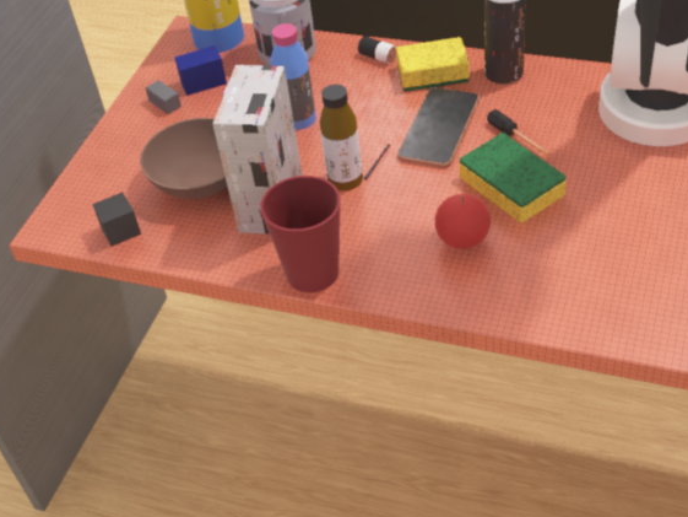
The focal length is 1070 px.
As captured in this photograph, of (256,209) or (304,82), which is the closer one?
(256,209)

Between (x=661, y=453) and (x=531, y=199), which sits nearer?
(x=531, y=199)

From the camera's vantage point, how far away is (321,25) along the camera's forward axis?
1.96 meters

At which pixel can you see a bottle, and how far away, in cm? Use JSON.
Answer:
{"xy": [294, 74], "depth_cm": 136.6}

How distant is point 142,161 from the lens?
52.95 inches

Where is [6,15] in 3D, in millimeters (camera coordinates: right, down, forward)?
(-491, -353, 1572)

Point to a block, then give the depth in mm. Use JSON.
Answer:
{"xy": [163, 97], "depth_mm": 1466}

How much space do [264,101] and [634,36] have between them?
0.44m

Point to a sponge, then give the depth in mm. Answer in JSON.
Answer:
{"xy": [433, 64], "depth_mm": 1442}

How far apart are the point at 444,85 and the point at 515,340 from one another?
0.45 metres

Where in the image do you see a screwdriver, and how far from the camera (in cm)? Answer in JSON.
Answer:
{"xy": [509, 127], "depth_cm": 136.5}

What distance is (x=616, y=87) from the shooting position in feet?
4.36

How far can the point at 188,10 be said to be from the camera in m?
1.54

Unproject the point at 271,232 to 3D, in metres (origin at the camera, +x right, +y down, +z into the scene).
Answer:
(-0.078, -0.028, 1.162)

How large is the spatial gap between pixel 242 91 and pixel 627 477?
3.356ft

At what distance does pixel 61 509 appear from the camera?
189.2cm

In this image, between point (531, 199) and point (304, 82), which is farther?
point (304, 82)

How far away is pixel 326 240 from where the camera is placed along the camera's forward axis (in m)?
1.16

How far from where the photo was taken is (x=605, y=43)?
70.78 inches

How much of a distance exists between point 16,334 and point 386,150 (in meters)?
0.72

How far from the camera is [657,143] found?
132.9 cm
